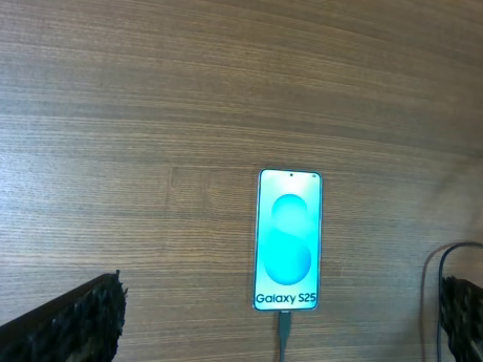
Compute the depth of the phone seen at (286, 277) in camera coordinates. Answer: Around 35.5 centimeters.
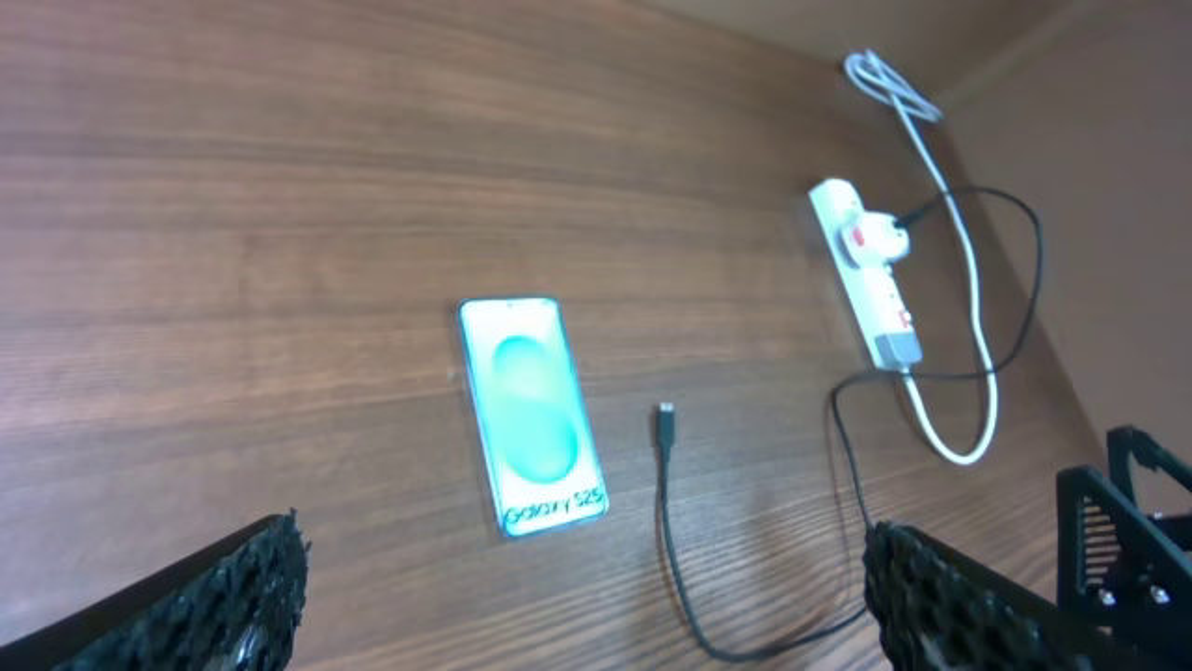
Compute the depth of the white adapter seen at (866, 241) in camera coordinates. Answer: Around 58.2 centimeters.
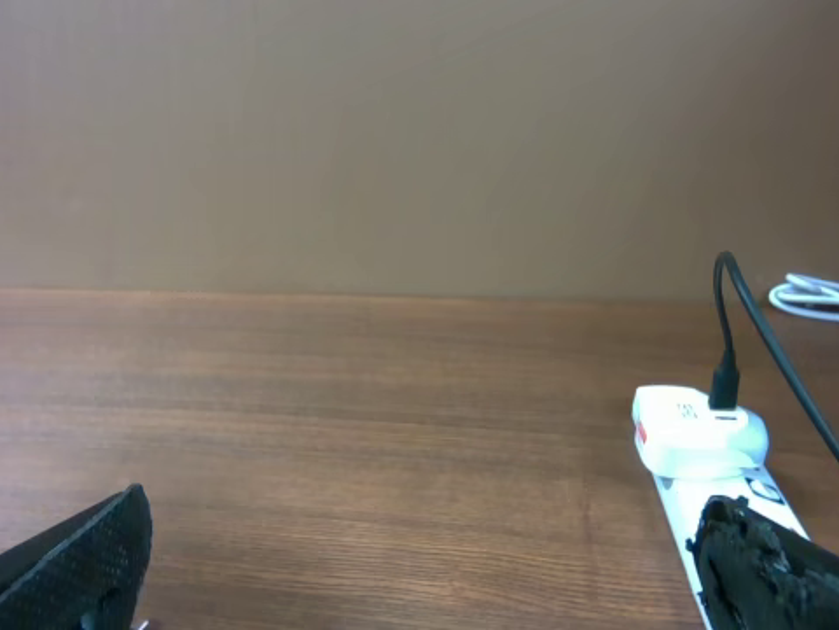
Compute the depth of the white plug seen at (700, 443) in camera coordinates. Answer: Around 32.7 centimeters.
